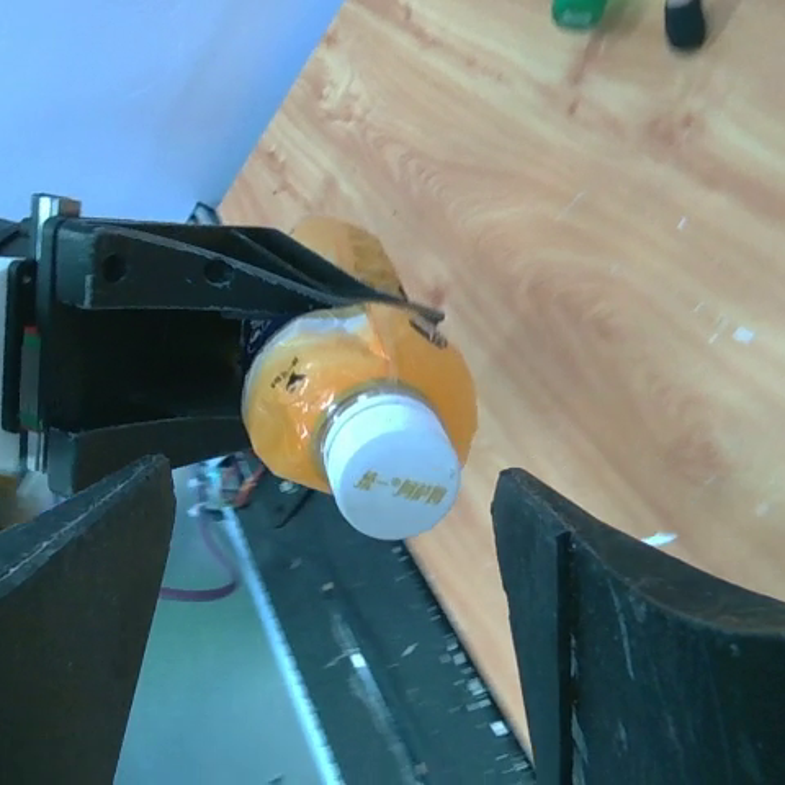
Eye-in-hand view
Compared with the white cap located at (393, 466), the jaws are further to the left in the image.
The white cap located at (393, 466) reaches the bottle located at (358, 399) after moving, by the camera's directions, 0.8 cm left, 1.5 cm up and 1.2 cm forward.
